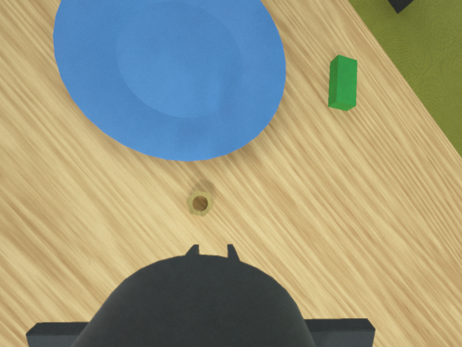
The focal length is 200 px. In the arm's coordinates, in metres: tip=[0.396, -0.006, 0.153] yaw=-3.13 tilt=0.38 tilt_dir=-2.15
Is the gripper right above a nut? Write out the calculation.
Nut: pixel (208, 203)
Where the gripper would land: (202, 235)
Gap right in the image: about 0.005 m
Gap up in the image: about 0.035 m
Image right, in the arm's axes = (cos(yaw), sin(yaw)) = (cos(-3.13), sin(-3.13)) = (-1.000, -0.012)
Image up, in the arm's axes = (-sin(yaw), cos(yaw)) = (0.012, -1.000)
Move = gap right * image right + gap up * image up = 0.005 * (-1.000, -0.012) + 0.035 * (0.012, -1.000) = (-0.005, -0.035) m
Target = tip + move = (0.396, -0.006) + (-0.005, -0.035) = (0.391, -0.041) m
Length of the move = sqrt((-0.005)^2 + (-0.035)^2) = 0.035 m
Lined up (within 0.02 m)? 0.035 >= 0.02, so no
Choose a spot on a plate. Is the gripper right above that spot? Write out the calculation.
Plate: pixel (172, 71)
Where the gripper would land: (202, 235)
Gap right in the image: about -0.035 m
Gap up in the image: about 0.186 m
Image right, in the arm's axes = (cos(yaw), sin(yaw)) = (cos(-3.13), sin(-3.13)) = (-1.000, -0.012)
Image up, in the arm's axes = (-sin(yaw), cos(yaw)) = (0.012, -1.000)
Move = gap right * image right + gap up * image up = -0.035 * (-1.000, -0.012) + 0.186 * (0.012, -1.000) = (0.037, -0.186) m
Target = tip + move = (0.396, -0.006) + (0.037, -0.186) = (0.433, -0.192) m
Length of the move = sqrt(0.037^2 + (-0.186)^2) = 0.190 m
Lined up (within 0.02 m)? 0.190 >= 0.02, so no
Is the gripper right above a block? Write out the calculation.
Block: pixel (342, 83)
Where the gripper would land: (202, 235)
Gap right in the image: about 0.185 m
Gap up in the image: about 0.193 m
Image right, in the arm's axes = (cos(yaw), sin(yaw)) = (cos(-3.13), sin(-3.13)) = (-1.000, -0.012)
Image up, in the arm's axes = (-sin(yaw), cos(yaw)) = (0.012, -1.000)
Move = gap right * image right + gap up * image up = 0.185 * (-1.000, -0.012) + 0.193 * (0.012, -1.000) = (-0.183, -0.195) m
Target = tip + move = (0.396, -0.006) + (-0.183, -0.195) = (0.213, -0.201) m
Length of the move = sqrt((-0.183)^2 + (-0.195)^2) = 0.267 m
Lined up (within 0.02 m)? 0.267 >= 0.02, so no
